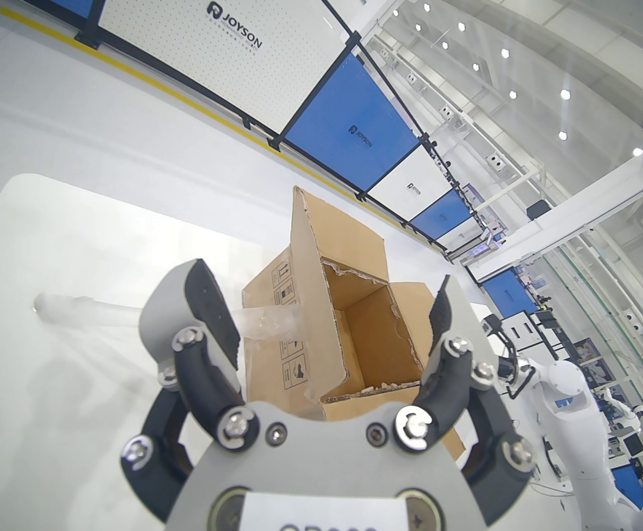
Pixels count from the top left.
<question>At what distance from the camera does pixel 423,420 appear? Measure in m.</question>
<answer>I'd say 0.060 meters.</answer>
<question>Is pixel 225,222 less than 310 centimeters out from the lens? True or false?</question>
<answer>True</answer>
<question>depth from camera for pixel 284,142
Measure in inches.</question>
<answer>92.3 inches from the camera.</answer>
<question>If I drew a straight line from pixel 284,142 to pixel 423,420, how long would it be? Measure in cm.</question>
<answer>Around 264.7 centimeters, point to point.</answer>
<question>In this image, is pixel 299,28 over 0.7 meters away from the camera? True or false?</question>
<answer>True</answer>
